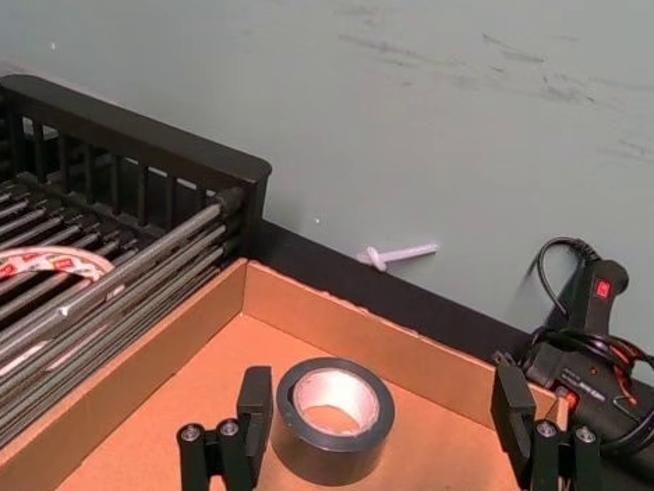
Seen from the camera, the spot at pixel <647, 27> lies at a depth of 29 cm.
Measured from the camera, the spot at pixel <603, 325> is 31 cm away.
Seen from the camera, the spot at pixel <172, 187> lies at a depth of 36 cm.
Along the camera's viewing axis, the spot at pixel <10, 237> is 38 cm out.
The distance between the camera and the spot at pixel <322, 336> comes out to 34 cm.
